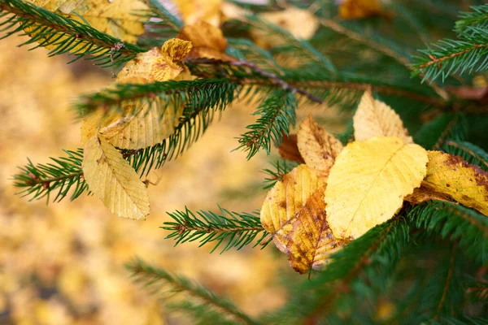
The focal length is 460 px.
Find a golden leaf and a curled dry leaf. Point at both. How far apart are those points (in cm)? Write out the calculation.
Golden leaf: at (372, 183), depth: about 24.7 cm
Curled dry leaf: at (143, 113), depth: about 25.5 cm
Offset in the image plane: about 13.0 cm
Depth offset = 25.5 - 24.7 = 0.8 cm
Straight-line distance = sqrt(offset in the image plane^2 + depth offset^2) = sqrt(13.0^2 + 0.8^2) = 13.0 cm
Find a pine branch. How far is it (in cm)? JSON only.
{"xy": [160, 95], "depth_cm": 22.7}
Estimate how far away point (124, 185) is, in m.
0.252
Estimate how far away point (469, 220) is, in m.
0.209
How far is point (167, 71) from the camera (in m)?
0.263
